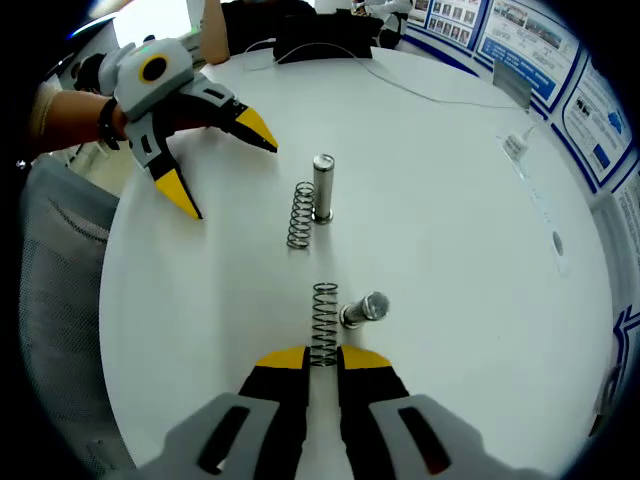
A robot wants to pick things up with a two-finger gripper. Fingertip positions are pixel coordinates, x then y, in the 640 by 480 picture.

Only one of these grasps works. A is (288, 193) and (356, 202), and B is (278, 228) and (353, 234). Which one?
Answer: A

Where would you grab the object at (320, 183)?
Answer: [[289, 222], [351, 171]]

